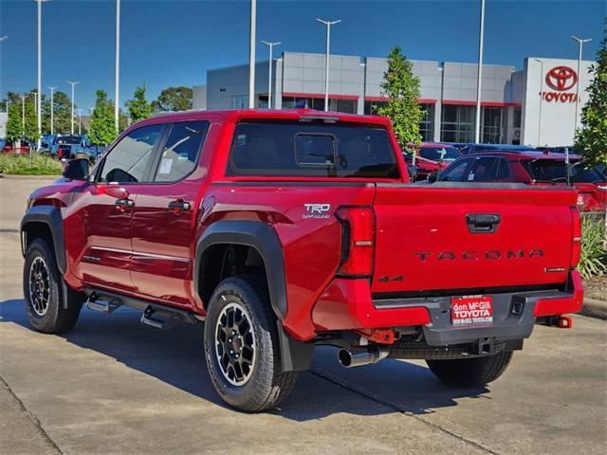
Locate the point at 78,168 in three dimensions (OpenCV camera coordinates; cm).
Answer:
(-195, -51, 830)

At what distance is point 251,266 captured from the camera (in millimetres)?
6500

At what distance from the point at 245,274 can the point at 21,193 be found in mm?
25614

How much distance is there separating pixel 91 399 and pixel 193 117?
2217 millimetres

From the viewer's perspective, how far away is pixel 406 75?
26234 mm

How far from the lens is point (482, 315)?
575 centimetres

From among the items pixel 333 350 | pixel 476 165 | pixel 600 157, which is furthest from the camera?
pixel 476 165

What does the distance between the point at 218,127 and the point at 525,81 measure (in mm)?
69192

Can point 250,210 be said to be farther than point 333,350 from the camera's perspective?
No

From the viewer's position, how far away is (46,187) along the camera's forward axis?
8.84 m

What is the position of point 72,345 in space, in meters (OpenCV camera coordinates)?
(-2.00, 1.02, 8.32)

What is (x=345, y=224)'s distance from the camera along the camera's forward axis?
5.27 m

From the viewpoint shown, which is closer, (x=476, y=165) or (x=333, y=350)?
(x=333, y=350)

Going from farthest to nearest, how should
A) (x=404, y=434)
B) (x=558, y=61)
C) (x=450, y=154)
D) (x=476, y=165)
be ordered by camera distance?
(x=558, y=61) → (x=450, y=154) → (x=476, y=165) → (x=404, y=434)

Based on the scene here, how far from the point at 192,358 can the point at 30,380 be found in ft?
4.54

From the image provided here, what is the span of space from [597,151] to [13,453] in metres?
9.63

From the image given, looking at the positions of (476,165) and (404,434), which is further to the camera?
(476,165)

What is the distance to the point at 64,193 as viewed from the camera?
8.46 meters

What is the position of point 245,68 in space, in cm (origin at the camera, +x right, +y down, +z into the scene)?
(-480, -1308, 7906)

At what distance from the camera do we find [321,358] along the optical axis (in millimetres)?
7953

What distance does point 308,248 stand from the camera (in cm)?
549

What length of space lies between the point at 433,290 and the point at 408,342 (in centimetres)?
37

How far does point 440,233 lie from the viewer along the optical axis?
5.49 meters
